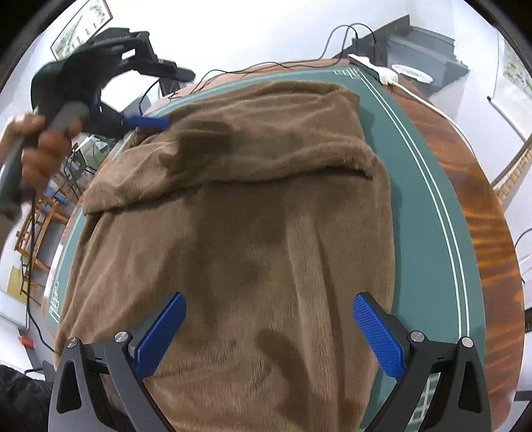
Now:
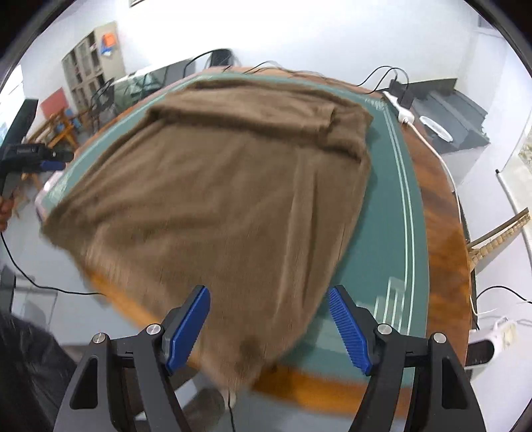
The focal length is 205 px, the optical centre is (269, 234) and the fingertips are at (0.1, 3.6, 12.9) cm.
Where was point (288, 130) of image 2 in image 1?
[261, 168]
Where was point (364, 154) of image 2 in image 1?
[376, 164]
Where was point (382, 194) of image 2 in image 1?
[412, 208]
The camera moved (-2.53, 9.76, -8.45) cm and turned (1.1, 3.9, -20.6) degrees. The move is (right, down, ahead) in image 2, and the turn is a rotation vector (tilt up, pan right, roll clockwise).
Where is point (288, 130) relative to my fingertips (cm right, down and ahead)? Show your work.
In image 1: (261, 168)
Lens distortion: too large to triangulate
Estimated depth ~ 29.0 cm
Right of the camera ~ 3.0 cm
Down from the camera ~ -16.3 cm
From the fingertips = (right, down, depth) - fingertips = (3.0, -16.3, 29.0) - (0.1, 3.6, 12.9) = (2.9, -19.9, 16.1) cm
Between the fingers? no
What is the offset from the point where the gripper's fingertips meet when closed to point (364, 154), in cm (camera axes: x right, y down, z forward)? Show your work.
In image 1: (376, 164)
Lens distortion: too large to triangulate
Estimated depth ~ 26.7 cm
Right of the camera ~ 14.4 cm
Down from the camera ~ -12.0 cm
From the fingertips = (right, down, depth) - fingertips = (14.4, -12.0, 26.7) - (0.1, 3.6, 12.9) = (14.3, -15.6, 13.8) cm
Between the fingers? no
